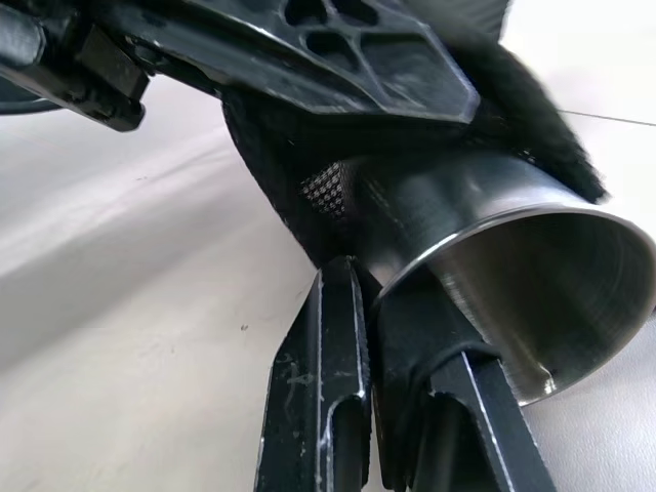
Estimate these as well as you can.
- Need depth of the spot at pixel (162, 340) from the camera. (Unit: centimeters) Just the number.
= 13.3
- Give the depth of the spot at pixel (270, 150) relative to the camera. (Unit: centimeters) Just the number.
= 9.0
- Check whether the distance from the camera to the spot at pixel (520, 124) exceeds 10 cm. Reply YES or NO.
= NO
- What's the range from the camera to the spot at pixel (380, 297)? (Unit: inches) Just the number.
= 2.8
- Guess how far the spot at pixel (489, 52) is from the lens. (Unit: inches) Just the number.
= 3.0
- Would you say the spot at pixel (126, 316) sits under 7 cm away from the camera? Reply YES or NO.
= NO
